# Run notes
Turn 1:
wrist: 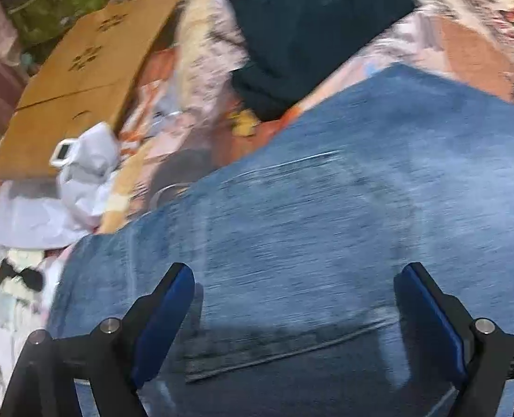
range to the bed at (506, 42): 30 centimeters.
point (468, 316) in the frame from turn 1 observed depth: 6 centimeters.
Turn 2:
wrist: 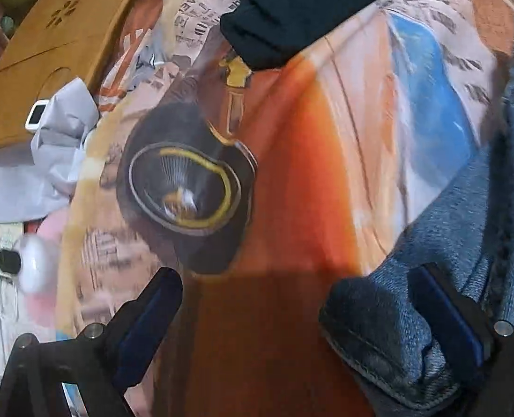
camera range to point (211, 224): 21 centimeters.
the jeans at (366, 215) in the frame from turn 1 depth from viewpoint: 14 centimeters.
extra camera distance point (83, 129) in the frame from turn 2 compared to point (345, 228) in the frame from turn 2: 18 centimeters.
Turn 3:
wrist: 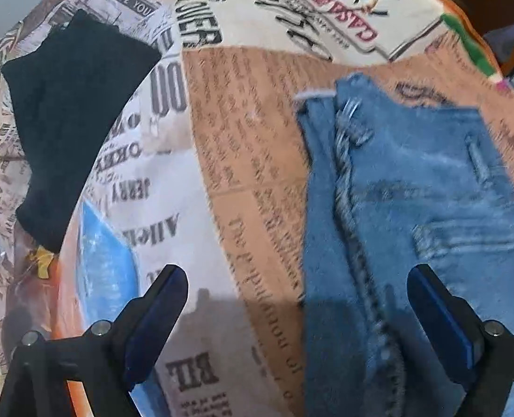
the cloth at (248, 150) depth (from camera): 23 centimeters.
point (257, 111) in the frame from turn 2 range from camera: 23 centimeters.
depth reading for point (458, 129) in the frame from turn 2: 12 centimeters.
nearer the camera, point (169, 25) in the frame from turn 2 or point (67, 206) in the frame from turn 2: Point (169, 25) in the frame from turn 2.
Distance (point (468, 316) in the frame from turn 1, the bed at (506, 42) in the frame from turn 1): 56 centimeters.
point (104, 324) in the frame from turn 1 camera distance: 7 centimeters.
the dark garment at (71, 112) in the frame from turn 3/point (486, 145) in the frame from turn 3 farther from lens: The dark garment at (71, 112) in the frame from turn 3.
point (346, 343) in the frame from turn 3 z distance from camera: 14 centimeters.
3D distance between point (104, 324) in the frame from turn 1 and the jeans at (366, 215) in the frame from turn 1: 13 centimeters.
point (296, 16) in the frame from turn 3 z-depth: 33 centimeters.
